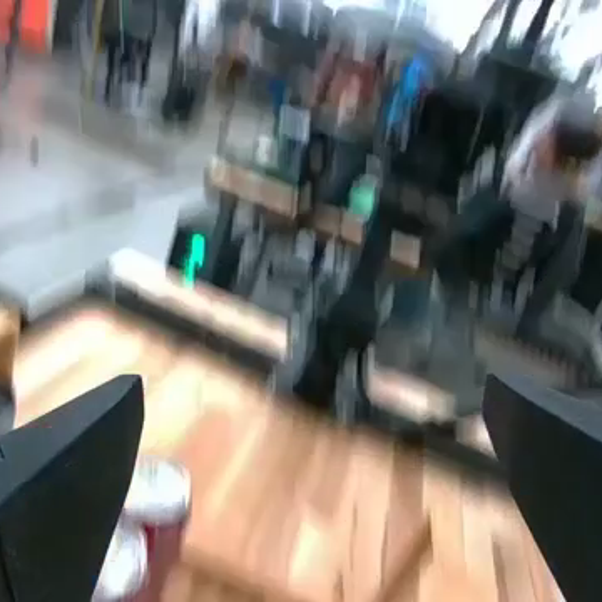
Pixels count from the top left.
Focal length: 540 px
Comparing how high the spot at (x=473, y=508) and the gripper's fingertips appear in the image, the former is lower.
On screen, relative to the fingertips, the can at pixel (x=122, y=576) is lower.
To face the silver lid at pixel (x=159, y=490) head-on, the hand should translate 9.1 cm to the left and 20.6 cm down.
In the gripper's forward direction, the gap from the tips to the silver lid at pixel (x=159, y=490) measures 22.7 cm.
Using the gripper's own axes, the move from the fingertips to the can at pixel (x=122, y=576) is 9.9 cm to the left, 21.0 cm down and 15.4 cm forward.
